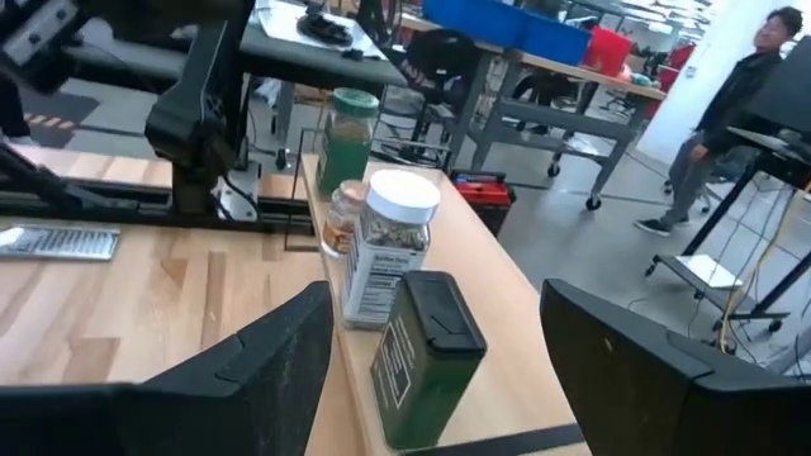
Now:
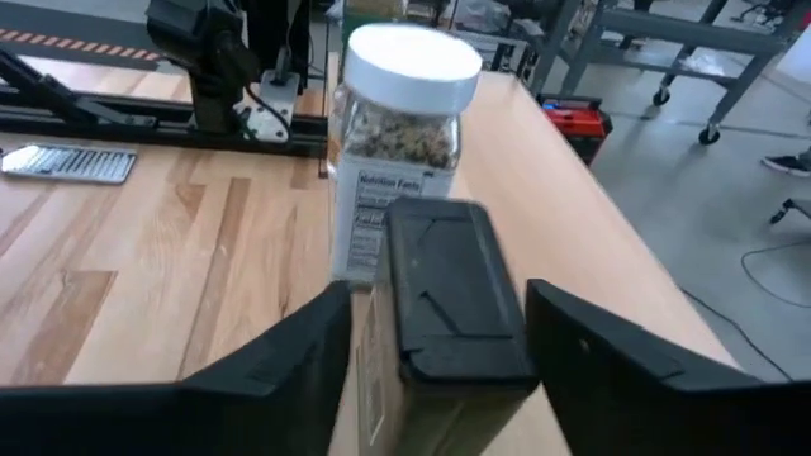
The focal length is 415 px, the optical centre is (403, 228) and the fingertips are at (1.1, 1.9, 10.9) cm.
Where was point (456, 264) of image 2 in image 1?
[442, 302]
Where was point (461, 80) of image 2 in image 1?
[431, 207]
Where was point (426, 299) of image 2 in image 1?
[432, 319]
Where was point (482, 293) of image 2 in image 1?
[456, 315]
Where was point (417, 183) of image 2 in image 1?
[406, 259]
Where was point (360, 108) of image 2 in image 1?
[375, 218]
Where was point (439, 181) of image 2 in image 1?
[418, 258]
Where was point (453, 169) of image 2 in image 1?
[426, 250]
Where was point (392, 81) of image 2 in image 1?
[395, 207]
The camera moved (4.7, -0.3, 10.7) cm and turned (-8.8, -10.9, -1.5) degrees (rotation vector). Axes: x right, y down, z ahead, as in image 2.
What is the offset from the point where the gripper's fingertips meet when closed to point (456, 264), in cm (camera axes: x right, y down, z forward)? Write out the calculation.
In image 1: (442, 302)
Lens distortion: small
Corrected for the turn = (442, 302) rotated by (8.8, 10.9, 1.5) degrees = (522, 241)
Parallax in x = 522 - 456 = 66 px
Pixels from centre = 522 - 403 = 119 px
Depth = (focal length · move right - pixels from centre · move ahead) / parallax = (415 · 4.7 - 119 · 10.7) / 66 = (1950.5 - 1273.3) / 66 = 677.2 / 66 = 10.3 cm
Right of the camera = (x - centre x) · depth / focal length = (456 - 403) · 10.3 / 415 = 1.3 cm
Down from the camera = (y - centre y) · depth / focal length = (264 - 228) · 10.3 / 415 = 0.9 cm
From the fingertips = (right, down, depth) - fingertips = (1.3, 0.9, 10.3) - (1.1, 1.9, 10.9) = (0.2, -1.0, -0.6) cm
Between the fingers? maybe
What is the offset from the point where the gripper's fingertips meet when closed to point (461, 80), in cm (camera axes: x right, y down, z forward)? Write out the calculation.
In image 1: (431, 207)
Lens distortion: small
Corrected for the turn = (431, 207) rotated by (8.8, 10.9, 1.5) degrees = (515, 142)
Parallax in y = 142 - 80 = 62 px
Pixels from centre = 142 - 228 = -86 px
Depth = (focal length · move down - pixels from centre · move ahead) / parallax = (415 · (-0.3) - (-86) · 10.7) / 62 = (-124.5 - (-920.2)) / 62 = 795.7 / 62 = 12.8 cm
Right of the camera = (x - centre x) · depth / focal length = (461 - 403) · 12.8 / 415 = 1.8 cm
Down from the camera = (y - centre y) · depth / focal length = (80 - 228) · 12.8 / 415 = -4.6 cm
From the fingertips = (right, down, depth) - fingertips = (1.8, -4.6, 12.8) - (1.1, 1.9, 10.9) = (0.7, -6.5, 1.9) cm
Between the fingers? no
